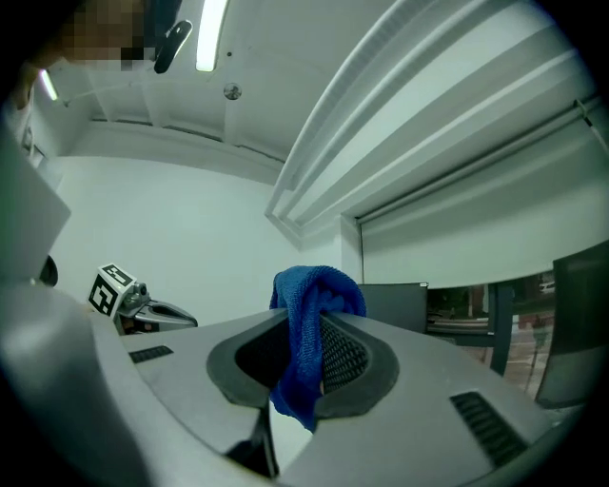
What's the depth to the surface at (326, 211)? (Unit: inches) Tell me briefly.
The surface at (326, 211) has a depth from the camera of 56.8 inches.

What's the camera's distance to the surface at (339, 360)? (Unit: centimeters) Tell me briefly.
The surface at (339, 360) appears at a camera distance of 7.4 centimeters.

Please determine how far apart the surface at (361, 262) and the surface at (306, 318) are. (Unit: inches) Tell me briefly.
Going straight from the surface at (361, 262) to the surface at (306, 318) covers 47.1 inches.

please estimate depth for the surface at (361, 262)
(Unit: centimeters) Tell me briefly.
Measured from the camera, the surface at (361, 262) is 117.9 centimeters away.

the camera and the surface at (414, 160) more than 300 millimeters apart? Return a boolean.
true

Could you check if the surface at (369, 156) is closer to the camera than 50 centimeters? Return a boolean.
false

